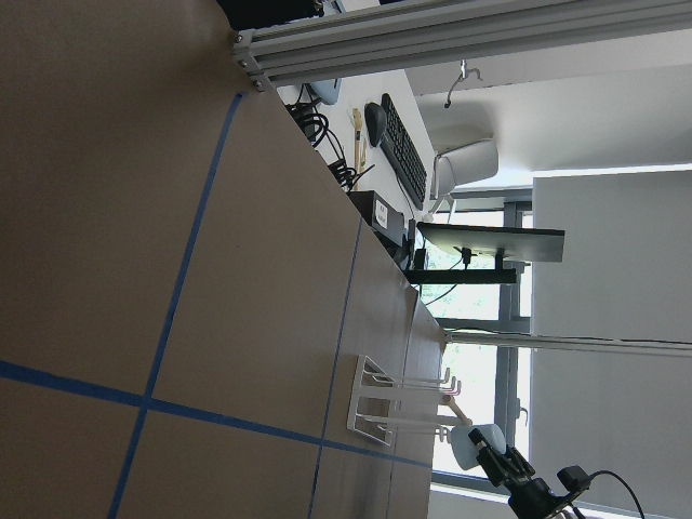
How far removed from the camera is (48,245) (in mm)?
363

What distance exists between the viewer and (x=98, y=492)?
1.323ft

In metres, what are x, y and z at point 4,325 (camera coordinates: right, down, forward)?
(-0.229, 0.043, 0.335)

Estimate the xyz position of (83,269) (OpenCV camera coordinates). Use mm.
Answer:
(-204, 6, 390)

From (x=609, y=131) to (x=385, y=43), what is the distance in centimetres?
238.1

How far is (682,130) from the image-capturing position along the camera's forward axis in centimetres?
238.0

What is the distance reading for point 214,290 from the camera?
1.767 feet

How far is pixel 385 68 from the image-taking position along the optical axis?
0.538 meters

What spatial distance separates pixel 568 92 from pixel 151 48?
2.221 metres

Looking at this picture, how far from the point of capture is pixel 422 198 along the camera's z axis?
166.3 cm

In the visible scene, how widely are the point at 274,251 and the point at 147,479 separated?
0.301 m

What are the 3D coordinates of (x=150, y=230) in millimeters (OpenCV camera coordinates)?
(-177, -29, 455)

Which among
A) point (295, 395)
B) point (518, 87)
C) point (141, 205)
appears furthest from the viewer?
point (518, 87)

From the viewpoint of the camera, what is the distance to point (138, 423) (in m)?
0.442

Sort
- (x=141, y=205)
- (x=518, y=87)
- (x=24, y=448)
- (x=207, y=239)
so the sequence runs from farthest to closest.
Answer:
(x=518, y=87) → (x=207, y=239) → (x=141, y=205) → (x=24, y=448)

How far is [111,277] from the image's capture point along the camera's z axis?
1.362ft

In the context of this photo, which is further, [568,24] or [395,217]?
[395,217]

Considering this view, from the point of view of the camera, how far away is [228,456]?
561 mm

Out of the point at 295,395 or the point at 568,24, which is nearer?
the point at 568,24

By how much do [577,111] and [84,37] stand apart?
242.7 cm

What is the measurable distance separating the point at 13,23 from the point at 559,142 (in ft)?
8.787

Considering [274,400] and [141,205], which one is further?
[274,400]

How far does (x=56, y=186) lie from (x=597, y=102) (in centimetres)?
244.3
